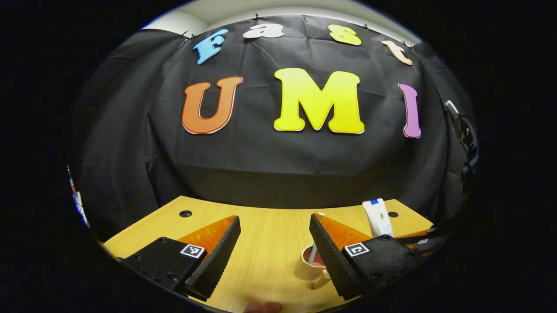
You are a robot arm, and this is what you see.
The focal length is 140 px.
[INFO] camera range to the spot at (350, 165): 45.6 cm.
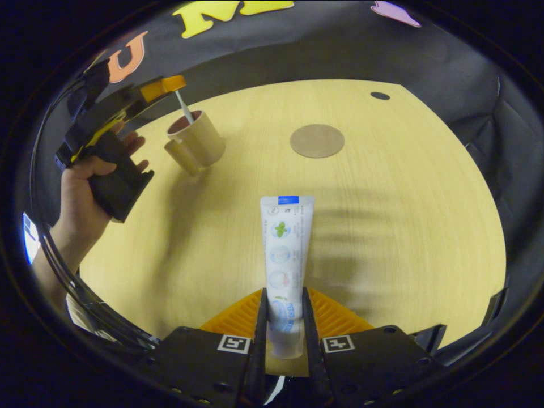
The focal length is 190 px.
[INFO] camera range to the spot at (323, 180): 23.9 cm.
